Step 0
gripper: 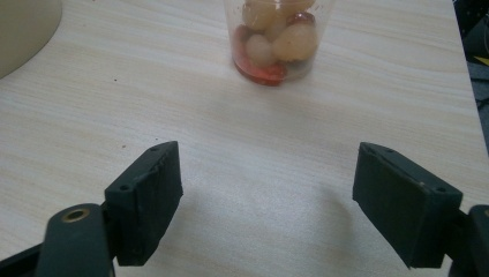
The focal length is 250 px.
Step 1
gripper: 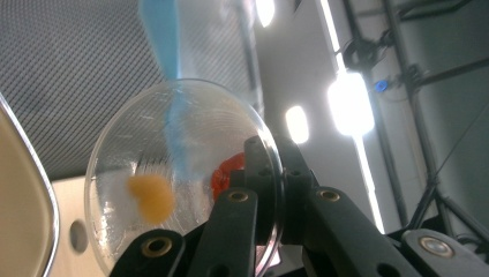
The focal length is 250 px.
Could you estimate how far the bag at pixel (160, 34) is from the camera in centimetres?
approximately 16.1 centimetres
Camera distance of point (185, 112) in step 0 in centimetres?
approximately 13.6 centimetres
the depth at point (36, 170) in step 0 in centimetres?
approximately 11.9 centimetres
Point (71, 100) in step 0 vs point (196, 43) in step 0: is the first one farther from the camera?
no
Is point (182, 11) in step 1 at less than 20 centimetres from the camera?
yes
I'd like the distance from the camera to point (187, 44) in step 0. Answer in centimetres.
approximately 16.1 centimetres
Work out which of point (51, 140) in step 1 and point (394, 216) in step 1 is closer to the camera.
point (51, 140) in step 1
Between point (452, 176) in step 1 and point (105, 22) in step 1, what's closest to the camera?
point (105, 22) in step 1
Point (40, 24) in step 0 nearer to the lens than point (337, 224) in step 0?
no
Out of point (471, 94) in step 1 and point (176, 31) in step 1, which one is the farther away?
point (471, 94) in step 1
